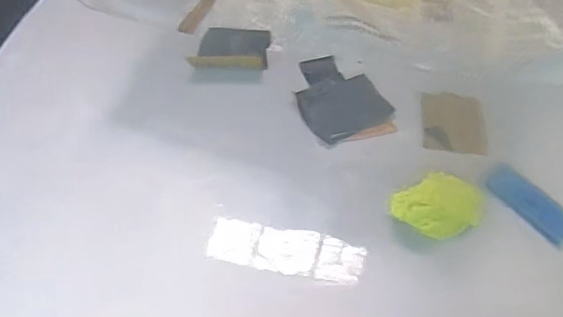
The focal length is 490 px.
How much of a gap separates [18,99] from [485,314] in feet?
2.87

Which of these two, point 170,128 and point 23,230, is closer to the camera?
point 23,230

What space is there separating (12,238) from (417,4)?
0.87 m

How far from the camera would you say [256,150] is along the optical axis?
2.796 feet

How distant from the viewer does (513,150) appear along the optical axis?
0.85 m

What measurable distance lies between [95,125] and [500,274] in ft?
2.36

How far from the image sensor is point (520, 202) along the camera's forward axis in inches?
29.73

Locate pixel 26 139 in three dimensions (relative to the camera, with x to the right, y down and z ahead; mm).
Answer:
(-441, -32, 861)

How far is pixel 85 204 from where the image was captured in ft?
2.65

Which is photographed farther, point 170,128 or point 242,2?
point 242,2

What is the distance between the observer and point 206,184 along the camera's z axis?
2.743ft

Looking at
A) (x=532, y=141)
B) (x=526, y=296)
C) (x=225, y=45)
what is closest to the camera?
(x=526, y=296)

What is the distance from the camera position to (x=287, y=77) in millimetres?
924

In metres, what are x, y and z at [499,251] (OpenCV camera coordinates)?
(0.332, 0.141, 0.740)

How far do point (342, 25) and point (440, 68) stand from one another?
21.0 cm

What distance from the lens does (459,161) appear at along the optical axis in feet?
2.70

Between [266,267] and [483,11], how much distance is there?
66.1cm

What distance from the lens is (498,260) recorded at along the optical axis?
740 millimetres

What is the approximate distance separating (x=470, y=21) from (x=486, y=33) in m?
0.04

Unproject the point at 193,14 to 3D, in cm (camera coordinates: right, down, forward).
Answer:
(-18.9, -30.7, 107.1)

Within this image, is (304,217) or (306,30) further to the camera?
(306,30)

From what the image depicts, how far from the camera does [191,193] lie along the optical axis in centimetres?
83.1

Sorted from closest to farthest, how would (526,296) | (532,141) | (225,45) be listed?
(526,296), (532,141), (225,45)
